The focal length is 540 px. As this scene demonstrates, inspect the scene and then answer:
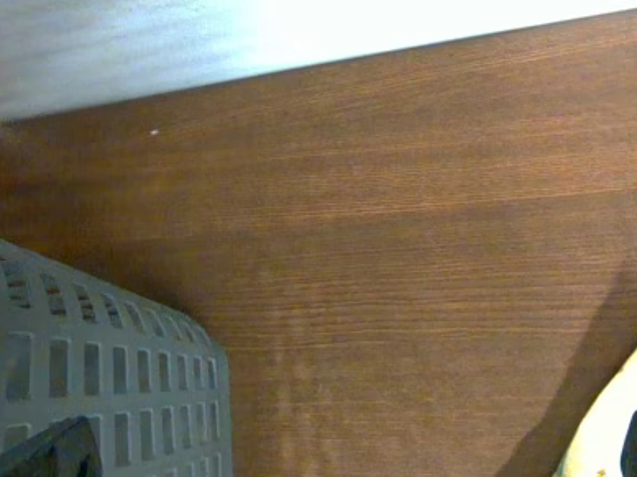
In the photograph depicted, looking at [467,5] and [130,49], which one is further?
[130,49]

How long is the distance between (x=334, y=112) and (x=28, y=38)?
0.267 metres

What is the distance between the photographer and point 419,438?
0.391 meters

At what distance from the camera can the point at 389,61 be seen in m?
0.475

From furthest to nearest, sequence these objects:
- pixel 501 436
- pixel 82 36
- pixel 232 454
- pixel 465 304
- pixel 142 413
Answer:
pixel 82 36 → pixel 232 454 → pixel 465 304 → pixel 501 436 → pixel 142 413

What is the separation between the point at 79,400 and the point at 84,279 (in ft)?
0.271

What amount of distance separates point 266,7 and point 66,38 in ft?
0.591

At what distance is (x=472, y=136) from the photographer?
1.420 ft

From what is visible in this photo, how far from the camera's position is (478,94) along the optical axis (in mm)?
440

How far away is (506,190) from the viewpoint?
0.413 metres

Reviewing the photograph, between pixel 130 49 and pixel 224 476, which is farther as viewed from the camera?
pixel 130 49

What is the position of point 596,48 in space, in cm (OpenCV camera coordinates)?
(22.5, -15.4, 41.5)

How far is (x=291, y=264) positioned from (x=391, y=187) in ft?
0.353

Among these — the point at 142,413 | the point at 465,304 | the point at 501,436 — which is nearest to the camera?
the point at 142,413

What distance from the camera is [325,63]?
49.7 cm

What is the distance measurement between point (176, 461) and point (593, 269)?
32.4 cm

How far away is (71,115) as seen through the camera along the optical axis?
0.588 meters

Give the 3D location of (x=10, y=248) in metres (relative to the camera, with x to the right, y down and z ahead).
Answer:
(-0.157, 0.005, 0.287)

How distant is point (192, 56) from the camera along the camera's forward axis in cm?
49.9

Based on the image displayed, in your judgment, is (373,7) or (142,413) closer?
(142,413)

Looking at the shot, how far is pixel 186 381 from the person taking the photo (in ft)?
1.280

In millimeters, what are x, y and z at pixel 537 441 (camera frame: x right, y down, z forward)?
(157, 146, 363)

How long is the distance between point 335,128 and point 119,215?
22.9cm
